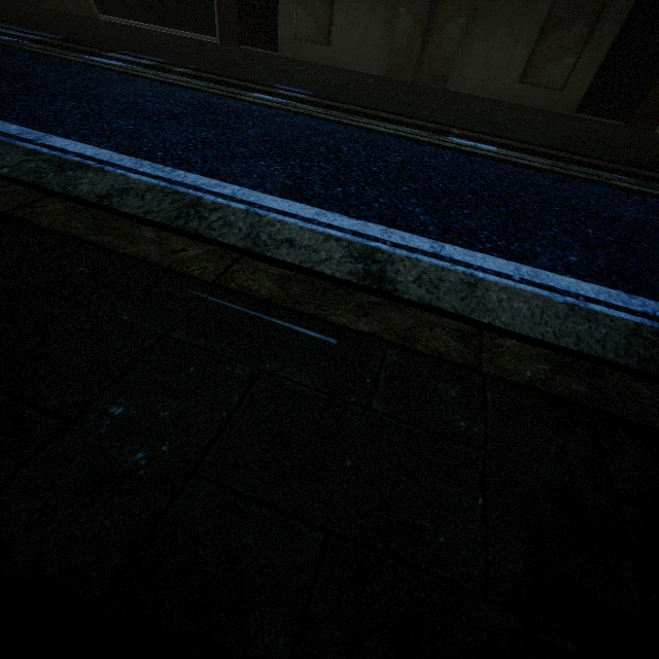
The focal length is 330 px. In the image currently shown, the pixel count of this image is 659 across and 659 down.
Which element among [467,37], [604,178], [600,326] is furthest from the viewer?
[467,37]

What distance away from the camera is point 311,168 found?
115 inches

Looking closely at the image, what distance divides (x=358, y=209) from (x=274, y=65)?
7.24 meters

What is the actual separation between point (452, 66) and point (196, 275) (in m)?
9.72

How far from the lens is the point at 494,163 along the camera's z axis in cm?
389

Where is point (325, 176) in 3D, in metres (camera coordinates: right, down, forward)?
(-0.03, -1.31, 2.83)

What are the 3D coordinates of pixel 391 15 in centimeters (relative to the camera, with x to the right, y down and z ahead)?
(149, -751, 789)

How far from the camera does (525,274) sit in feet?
6.68

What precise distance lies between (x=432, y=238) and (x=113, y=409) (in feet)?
6.63

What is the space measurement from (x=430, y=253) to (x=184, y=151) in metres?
2.27

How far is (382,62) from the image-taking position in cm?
848

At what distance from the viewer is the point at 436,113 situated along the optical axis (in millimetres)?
5551

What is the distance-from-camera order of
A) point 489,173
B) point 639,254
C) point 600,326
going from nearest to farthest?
point 600,326 → point 639,254 → point 489,173

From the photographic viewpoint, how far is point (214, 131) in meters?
3.36

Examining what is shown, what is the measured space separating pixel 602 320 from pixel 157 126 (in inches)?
157

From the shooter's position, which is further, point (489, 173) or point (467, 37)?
point (467, 37)

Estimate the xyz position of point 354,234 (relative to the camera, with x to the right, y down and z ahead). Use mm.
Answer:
(163, -615, 2127)

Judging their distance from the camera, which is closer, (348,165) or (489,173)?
(348,165)

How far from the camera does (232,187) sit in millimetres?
2402

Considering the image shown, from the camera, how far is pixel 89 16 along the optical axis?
10.0m

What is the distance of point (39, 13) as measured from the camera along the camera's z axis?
8805mm

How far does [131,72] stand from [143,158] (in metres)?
3.79
